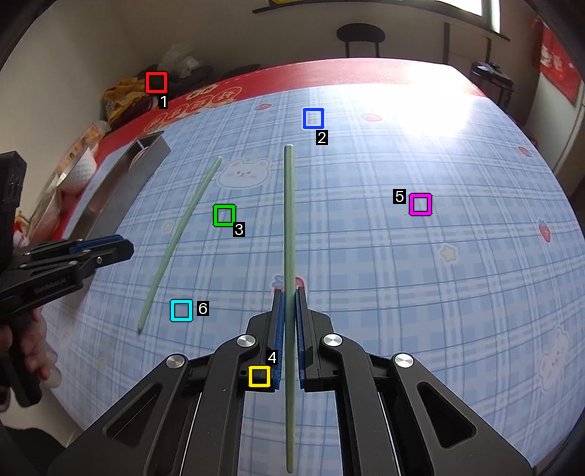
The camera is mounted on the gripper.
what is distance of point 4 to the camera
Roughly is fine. The depth is 65mm.
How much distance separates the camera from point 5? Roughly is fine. Around 179mm.
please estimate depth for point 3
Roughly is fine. 222mm or so.
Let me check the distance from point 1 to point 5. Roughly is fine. About 1213mm.
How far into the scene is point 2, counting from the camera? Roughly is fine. It's 280mm away.
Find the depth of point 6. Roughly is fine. Around 180mm.
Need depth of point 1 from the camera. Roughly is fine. Roughly 751mm from the viewpoint.
